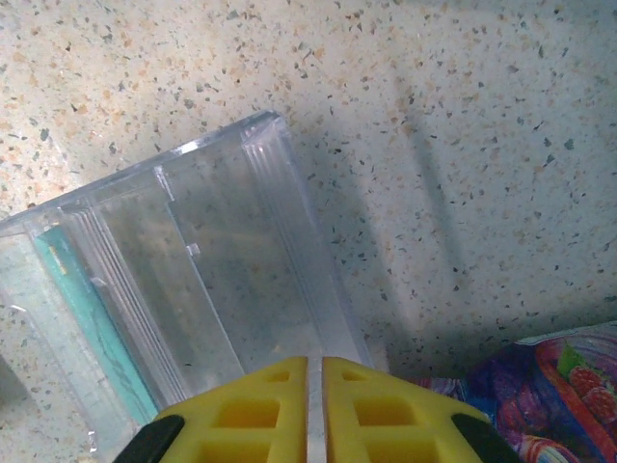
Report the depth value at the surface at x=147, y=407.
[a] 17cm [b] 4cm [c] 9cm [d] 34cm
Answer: [a]
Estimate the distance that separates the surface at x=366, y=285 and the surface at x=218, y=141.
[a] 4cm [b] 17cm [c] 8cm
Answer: [c]
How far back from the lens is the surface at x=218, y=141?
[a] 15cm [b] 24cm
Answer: [a]
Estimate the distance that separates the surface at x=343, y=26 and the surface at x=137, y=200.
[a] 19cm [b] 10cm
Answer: [b]
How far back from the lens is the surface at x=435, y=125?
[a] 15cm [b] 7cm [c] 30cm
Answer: [a]
